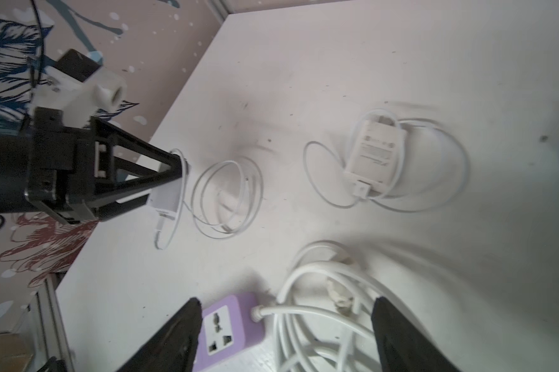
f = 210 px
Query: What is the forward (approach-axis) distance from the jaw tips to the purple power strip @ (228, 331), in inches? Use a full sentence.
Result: Only counting the approach direction, the purple power strip @ (228, 331) is forward of the fingertip plane by 2.6 inches.
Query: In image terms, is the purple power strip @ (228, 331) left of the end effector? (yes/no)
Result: Yes.
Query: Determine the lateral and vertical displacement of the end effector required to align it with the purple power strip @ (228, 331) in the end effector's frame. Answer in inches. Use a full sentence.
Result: It's 2.3 inches left and 5.1 inches down in the gripper's frame.
